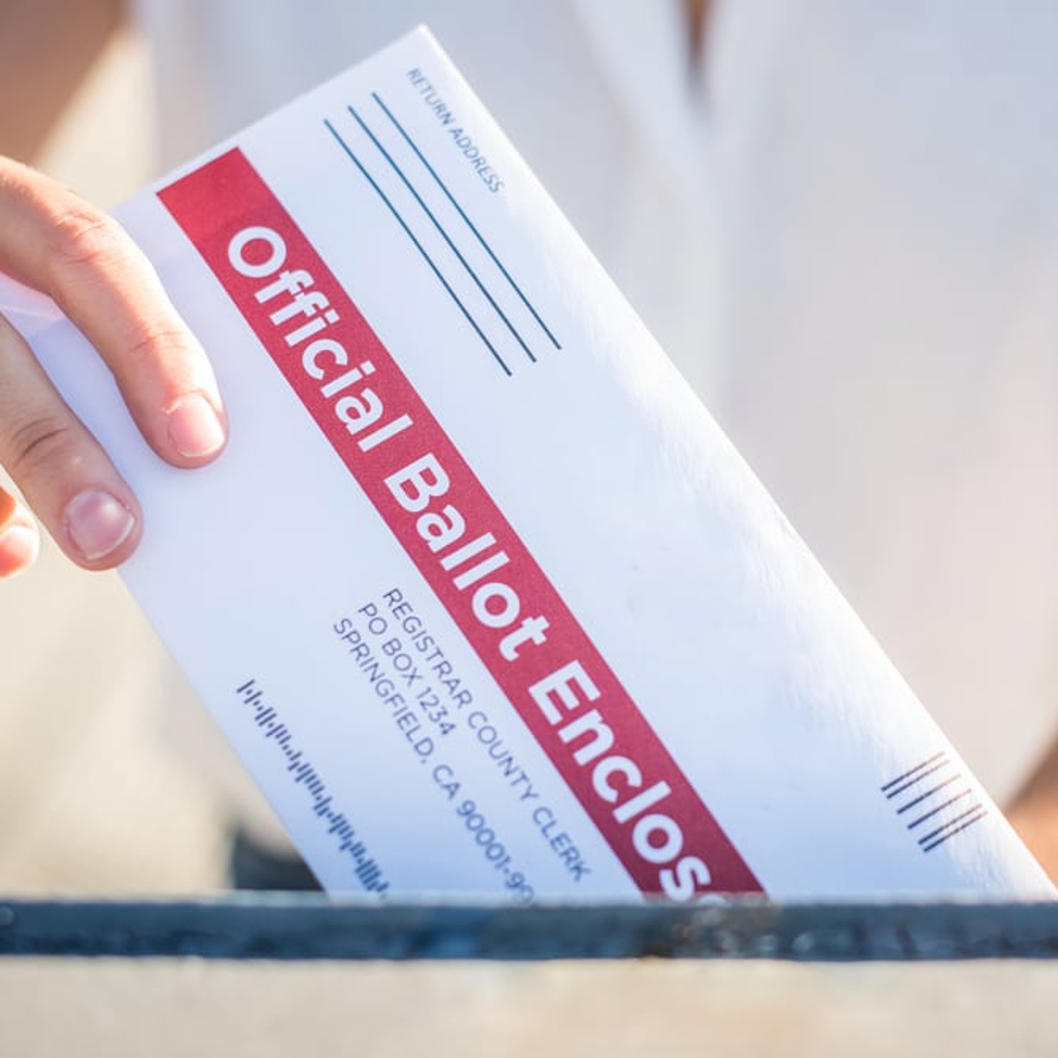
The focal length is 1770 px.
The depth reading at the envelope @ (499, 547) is 369 millimetres.
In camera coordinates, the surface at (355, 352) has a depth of 385 millimetres.
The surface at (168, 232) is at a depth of 397 millimetres.
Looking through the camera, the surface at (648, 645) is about 358 millimetres away.
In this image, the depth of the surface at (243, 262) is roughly 391 millimetres.
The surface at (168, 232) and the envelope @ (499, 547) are 108 millimetres apart.
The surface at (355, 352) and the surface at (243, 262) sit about 34 millimetres from each other.
